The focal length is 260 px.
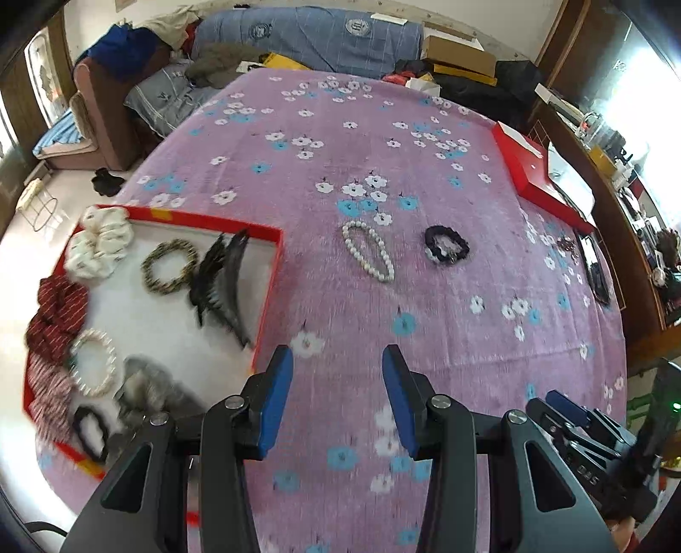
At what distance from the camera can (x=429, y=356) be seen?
0.226 meters

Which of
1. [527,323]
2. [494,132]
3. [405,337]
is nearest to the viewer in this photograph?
[405,337]

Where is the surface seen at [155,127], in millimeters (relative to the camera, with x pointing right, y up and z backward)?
(-1029, 878, -992)

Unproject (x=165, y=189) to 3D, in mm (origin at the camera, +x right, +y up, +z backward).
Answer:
(-221, 121, -263)

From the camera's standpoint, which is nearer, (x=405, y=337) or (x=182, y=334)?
(x=182, y=334)

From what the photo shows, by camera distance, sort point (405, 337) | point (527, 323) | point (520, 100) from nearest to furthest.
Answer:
point (405, 337)
point (527, 323)
point (520, 100)

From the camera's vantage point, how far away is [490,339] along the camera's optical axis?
9.49 inches

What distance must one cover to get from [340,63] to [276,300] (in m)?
1.489

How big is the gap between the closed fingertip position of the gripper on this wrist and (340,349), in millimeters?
90

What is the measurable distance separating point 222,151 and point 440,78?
43.52 inches

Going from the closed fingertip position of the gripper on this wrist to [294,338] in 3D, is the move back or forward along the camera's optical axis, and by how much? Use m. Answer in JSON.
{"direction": "forward", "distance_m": 0.086}

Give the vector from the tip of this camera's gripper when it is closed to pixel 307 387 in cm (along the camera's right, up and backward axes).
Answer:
(-2.6, -5.0, -7.0)

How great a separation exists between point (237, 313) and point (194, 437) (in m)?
0.134

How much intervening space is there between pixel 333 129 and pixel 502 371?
40.1cm

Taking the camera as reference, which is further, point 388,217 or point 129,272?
point 388,217

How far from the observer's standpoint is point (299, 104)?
385 millimetres

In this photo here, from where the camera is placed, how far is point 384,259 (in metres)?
0.263

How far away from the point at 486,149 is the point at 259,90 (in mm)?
466

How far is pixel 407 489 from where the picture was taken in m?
0.169

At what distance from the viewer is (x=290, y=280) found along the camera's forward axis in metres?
0.239

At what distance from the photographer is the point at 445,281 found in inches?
10.37

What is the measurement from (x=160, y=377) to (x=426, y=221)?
1.016 ft

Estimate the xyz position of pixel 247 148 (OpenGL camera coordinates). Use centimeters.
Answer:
(-12.8, 19.0, -31.4)

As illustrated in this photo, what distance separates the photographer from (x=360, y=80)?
0.445 metres

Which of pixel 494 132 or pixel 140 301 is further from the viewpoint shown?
pixel 494 132

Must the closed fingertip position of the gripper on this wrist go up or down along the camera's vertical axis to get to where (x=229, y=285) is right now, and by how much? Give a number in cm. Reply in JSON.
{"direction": "up", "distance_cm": 3.4}

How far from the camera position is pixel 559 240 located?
33.3 centimetres
